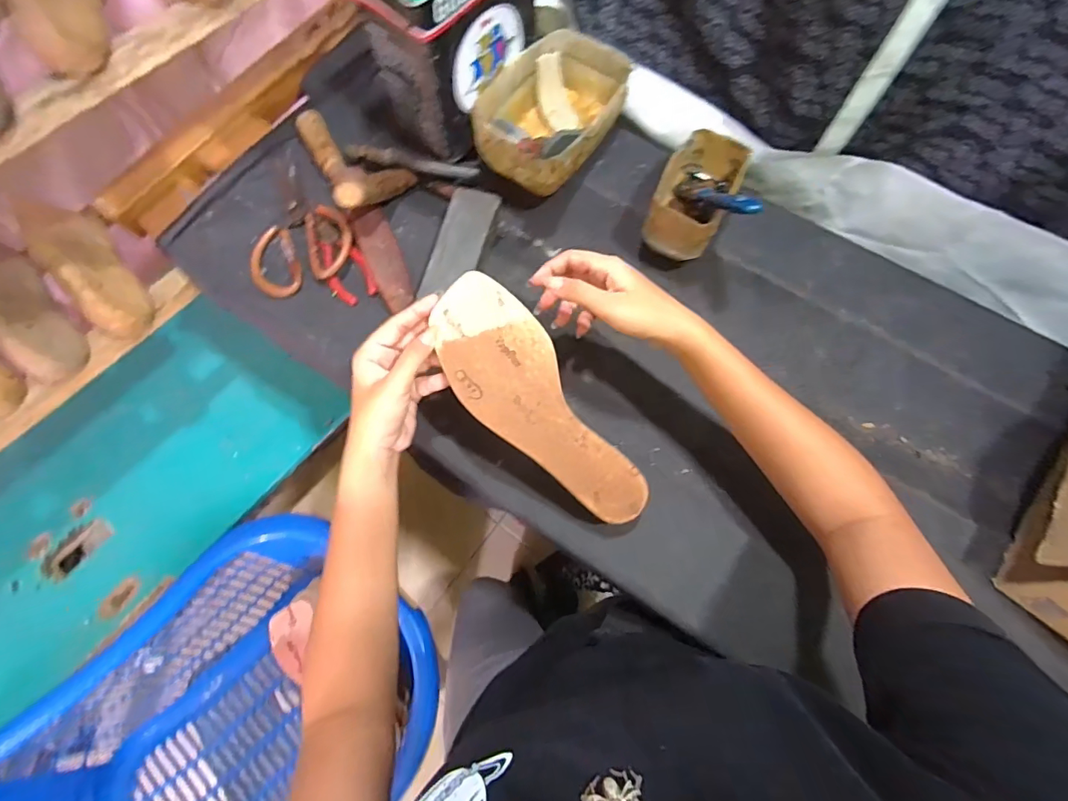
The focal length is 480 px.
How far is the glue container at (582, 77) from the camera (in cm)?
56.3
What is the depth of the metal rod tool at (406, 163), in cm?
59.9
